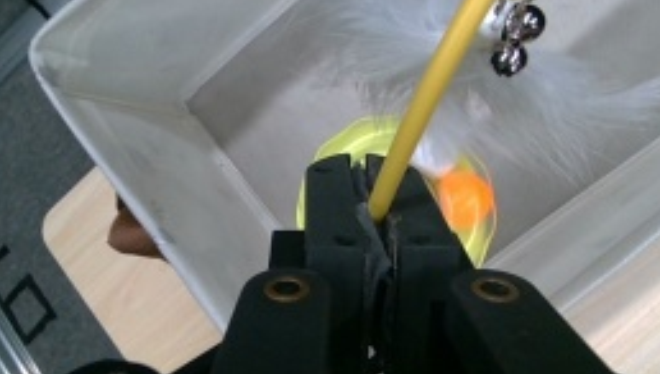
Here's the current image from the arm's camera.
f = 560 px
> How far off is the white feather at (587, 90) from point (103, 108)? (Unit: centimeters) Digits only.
34.1
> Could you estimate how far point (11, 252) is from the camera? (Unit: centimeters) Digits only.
121.9
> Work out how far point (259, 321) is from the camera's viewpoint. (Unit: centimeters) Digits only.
6.8
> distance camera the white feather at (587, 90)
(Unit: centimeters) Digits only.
41.7
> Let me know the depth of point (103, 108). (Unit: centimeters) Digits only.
33.6
